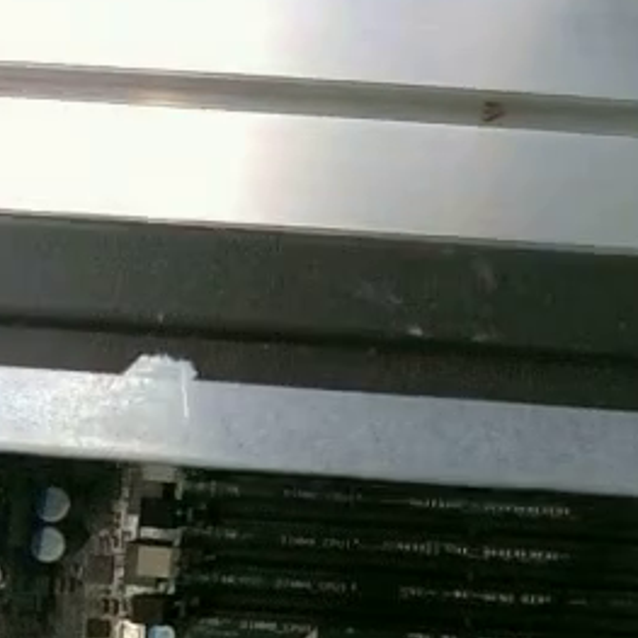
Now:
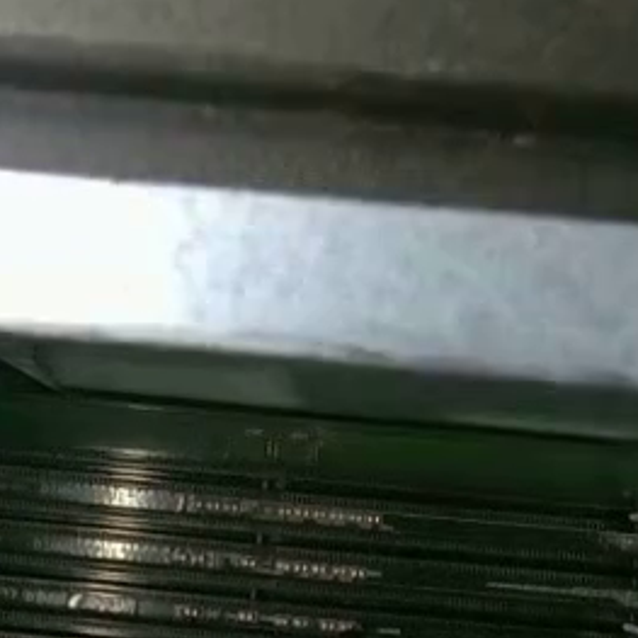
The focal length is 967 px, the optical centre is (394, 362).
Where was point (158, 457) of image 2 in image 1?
hidden
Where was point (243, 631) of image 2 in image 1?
[459, 607]
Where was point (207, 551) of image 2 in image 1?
[426, 541]
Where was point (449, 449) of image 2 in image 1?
hidden
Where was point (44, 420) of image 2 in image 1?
hidden
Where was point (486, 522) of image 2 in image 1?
out of view
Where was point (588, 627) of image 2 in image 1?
out of view
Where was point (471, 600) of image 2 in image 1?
out of view
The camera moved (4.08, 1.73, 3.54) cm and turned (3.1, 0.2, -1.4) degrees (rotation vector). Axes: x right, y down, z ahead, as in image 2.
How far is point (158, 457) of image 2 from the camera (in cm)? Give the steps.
Same point in image 1: hidden, so can't triangulate
Estimated depth ≈ 18.4 cm
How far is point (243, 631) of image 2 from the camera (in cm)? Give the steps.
Same point in image 1: (459, 607)
Lens distortion: small
Corrected for the turn = (459, 607) rotated by (-3.1, -0.2, 1.4) degrees = (450, 665)
Disparity in x = 450 - 243 = 207 px
Pixels from centre = 450 - 394 = 56 px
Depth = (focal length × move right - pixels from centre × move ahead) / disparity = (967 × 4.08 - 56 × 3.54) / 207 = (3945.36 - 198.24) / 207 = 3747.12 / 207 = 18.1 cm
